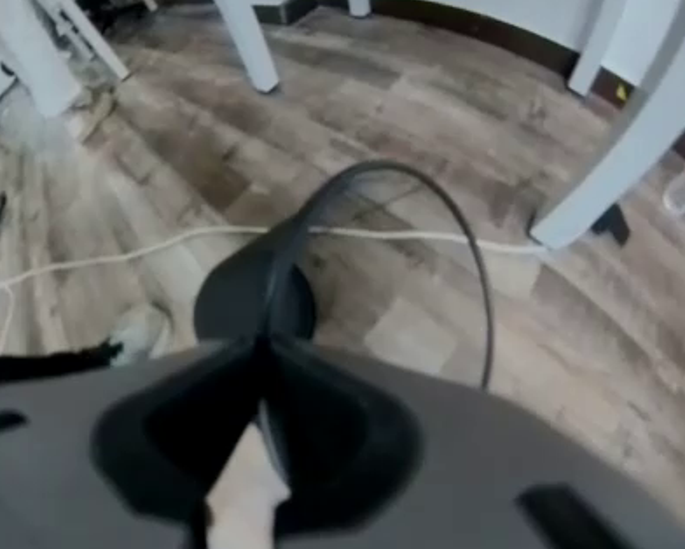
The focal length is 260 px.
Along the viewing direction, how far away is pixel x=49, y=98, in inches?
14.8 in
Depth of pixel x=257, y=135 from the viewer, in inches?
21.2 in
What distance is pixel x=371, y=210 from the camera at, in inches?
18.5 in
